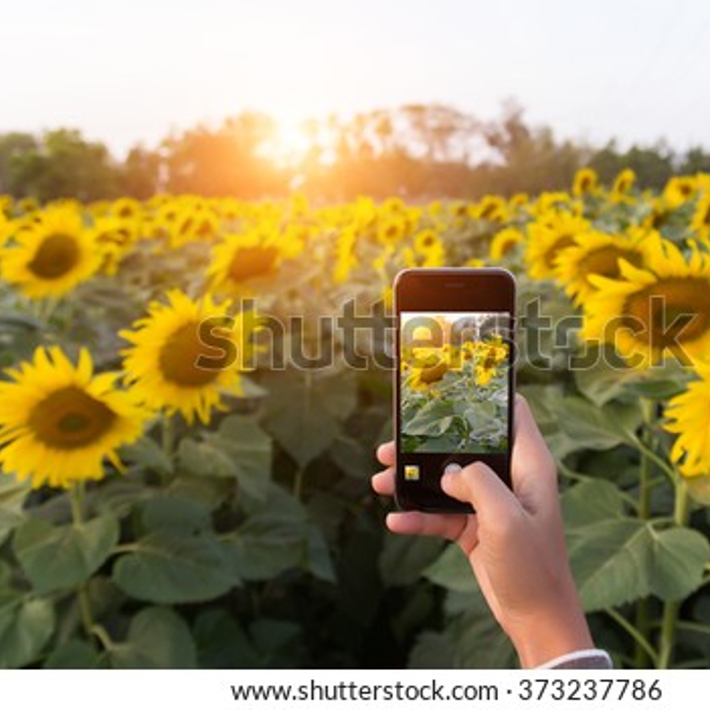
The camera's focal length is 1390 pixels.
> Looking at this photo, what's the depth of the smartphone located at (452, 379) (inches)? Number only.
30.3
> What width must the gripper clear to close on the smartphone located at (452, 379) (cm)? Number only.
6.6
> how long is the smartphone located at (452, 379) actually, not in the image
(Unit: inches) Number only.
5.4
